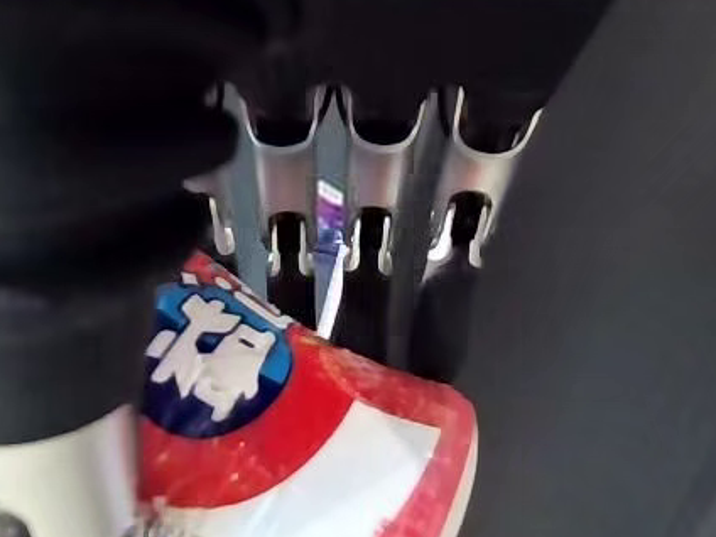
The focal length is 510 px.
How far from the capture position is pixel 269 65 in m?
0.063

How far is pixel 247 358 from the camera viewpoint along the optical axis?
0.090 metres

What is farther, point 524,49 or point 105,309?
point 524,49

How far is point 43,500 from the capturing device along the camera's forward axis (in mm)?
59

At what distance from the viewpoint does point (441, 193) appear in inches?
5.03

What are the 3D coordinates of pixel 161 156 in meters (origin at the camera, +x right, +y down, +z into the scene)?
(-0.020, -0.011, 0.052)

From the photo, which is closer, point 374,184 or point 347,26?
point 347,26

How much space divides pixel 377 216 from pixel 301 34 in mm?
78

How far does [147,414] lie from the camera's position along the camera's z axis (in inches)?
3.21

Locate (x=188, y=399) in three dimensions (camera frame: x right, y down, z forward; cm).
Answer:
(-2.9, 2.3, 8.4)

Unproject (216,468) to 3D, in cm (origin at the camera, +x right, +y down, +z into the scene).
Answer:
(-2.4, 3.4, 8.1)

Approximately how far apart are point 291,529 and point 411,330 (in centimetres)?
7.6

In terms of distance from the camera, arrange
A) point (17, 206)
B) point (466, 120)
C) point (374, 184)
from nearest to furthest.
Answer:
point (17, 206) < point (466, 120) < point (374, 184)

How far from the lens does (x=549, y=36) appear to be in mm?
78

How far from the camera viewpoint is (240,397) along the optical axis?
0.086 meters

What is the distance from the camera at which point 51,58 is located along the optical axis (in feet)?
0.134

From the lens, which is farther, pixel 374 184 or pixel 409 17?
pixel 374 184

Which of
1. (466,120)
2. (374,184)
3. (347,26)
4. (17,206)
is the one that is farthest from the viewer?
(374,184)

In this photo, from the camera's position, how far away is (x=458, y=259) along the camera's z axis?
136mm

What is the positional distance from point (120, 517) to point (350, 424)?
0.040 m

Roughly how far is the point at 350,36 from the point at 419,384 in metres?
0.063

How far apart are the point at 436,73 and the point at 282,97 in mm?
37

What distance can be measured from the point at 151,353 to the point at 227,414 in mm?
18
